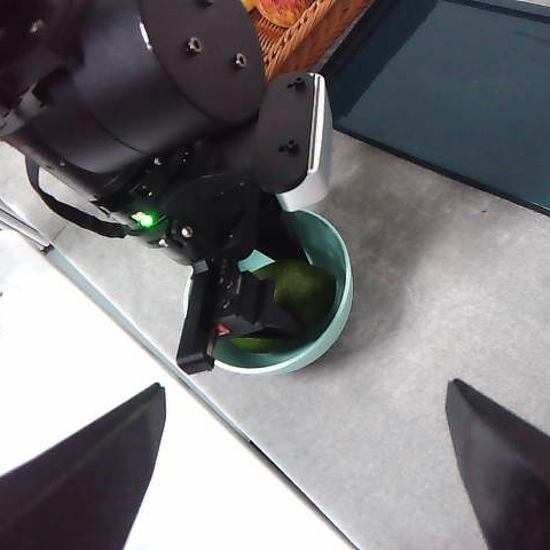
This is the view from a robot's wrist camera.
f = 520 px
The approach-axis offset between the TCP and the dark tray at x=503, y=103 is 30.7 centimeters.
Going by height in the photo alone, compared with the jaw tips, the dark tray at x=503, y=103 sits higher.
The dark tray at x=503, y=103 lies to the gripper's right.
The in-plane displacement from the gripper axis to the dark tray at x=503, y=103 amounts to 14.9 centimeters right and 5.0 centimeters up.
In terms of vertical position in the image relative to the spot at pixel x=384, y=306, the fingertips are further down.
